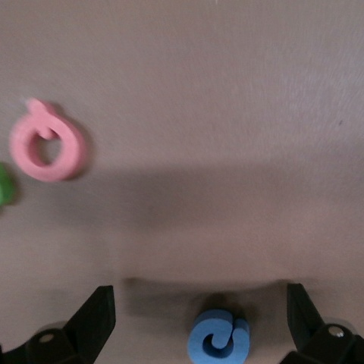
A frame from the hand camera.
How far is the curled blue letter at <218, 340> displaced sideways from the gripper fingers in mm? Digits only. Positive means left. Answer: -10
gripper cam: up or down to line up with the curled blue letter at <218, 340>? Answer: down
